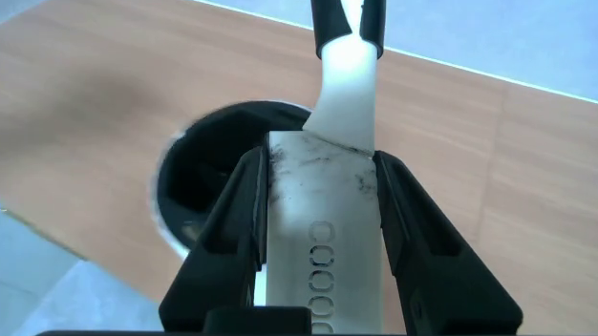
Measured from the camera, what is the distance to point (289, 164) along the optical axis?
127 mm

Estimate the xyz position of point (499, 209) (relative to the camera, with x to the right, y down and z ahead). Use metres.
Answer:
(0.281, 0.059, 0.438)

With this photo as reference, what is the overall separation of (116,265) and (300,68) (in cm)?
48.6

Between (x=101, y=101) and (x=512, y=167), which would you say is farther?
(x=101, y=101)

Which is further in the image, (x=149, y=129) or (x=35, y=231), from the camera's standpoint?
(x=149, y=129)

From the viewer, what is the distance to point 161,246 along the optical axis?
0.415 meters

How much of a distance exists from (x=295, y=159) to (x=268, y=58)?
1.982 ft

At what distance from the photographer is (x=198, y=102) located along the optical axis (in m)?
0.601

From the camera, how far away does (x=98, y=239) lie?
42.6cm

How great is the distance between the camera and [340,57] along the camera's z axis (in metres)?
0.139

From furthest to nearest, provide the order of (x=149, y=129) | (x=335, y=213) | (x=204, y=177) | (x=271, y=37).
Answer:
(x=271, y=37) → (x=149, y=129) → (x=204, y=177) → (x=335, y=213)

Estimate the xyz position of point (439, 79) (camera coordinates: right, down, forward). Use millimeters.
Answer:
(268, -168, 594)

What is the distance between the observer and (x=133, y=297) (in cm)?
37.4

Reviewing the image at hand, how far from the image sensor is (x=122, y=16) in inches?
32.19

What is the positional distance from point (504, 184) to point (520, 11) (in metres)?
0.272

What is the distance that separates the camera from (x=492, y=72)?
1.869ft

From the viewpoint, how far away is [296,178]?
12.5 cm

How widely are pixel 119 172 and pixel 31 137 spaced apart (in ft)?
0.701

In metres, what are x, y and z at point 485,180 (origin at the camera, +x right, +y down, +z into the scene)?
(0.281, 0.019, 0.469)

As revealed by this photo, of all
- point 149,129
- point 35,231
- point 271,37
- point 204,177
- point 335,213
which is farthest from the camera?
point 271,37

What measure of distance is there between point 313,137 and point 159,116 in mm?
526

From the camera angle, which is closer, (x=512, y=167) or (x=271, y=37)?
(x=512, y=167)

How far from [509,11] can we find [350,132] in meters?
0.527
